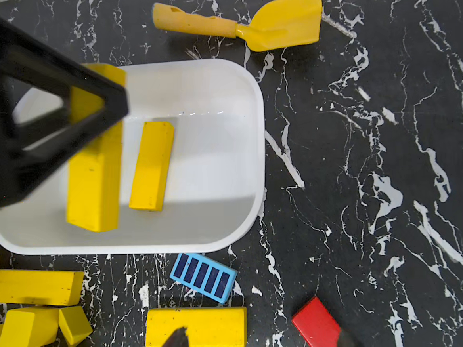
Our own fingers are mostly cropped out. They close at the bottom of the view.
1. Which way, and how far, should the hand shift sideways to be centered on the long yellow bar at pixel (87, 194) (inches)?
Left by 4 in.
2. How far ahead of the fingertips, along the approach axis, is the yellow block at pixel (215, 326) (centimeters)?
Roughly 10 cm.
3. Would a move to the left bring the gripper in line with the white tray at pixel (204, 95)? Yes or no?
Yes.
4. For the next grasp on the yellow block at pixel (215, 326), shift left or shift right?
Left.
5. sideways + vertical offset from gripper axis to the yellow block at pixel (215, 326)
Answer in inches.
Left by 2 in, down by 5 in.
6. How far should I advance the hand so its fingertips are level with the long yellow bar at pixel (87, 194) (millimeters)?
Roughly 89 mm.
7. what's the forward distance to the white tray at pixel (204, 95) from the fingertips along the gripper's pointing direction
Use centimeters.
Roughly 23 cm.
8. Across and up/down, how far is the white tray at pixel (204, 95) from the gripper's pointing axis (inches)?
Left by 3 in, up by 2 in.
